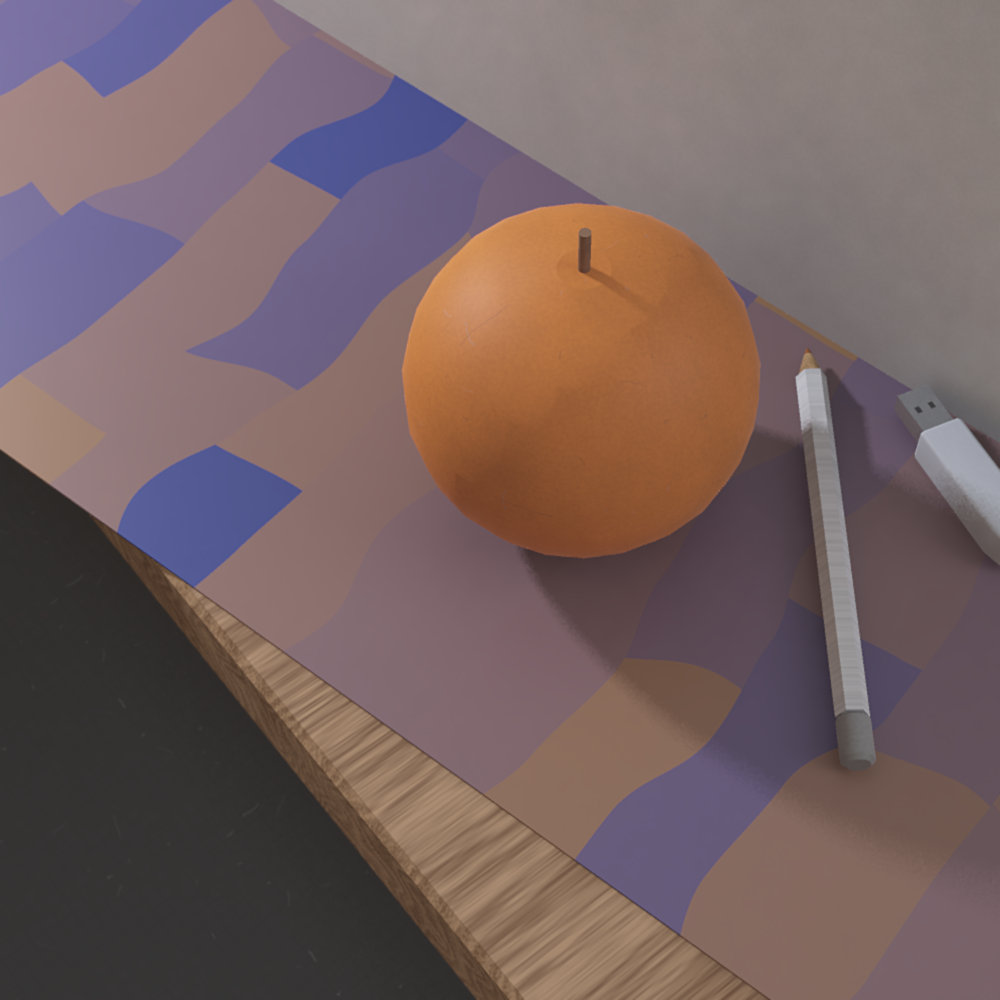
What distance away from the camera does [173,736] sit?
130.6 centimetres

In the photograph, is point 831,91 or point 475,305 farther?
point 831,91

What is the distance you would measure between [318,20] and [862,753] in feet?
0.865

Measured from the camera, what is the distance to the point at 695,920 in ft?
1.108

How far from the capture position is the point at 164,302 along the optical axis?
43.3 cm

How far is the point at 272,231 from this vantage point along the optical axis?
446 mm

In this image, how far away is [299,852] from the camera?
1250 millimetres

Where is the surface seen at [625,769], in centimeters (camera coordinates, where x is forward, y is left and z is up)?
(35.7, -2.6, -5.5)

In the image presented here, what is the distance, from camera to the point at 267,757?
4.246 ft

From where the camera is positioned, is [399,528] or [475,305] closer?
[475,305]

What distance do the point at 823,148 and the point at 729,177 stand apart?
0.033m

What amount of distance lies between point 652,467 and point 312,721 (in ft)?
0.297

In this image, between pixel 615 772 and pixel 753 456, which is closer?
pixel 615 772

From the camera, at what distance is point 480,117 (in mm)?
464

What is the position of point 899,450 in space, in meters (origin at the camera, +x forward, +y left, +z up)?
(0.402, -0.093, 0.011)

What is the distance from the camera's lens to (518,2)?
1.384ft

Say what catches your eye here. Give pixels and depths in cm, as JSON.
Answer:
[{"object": "pencil", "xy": [834, 571], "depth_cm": 37.5}]

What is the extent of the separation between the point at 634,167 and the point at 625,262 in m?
0.095
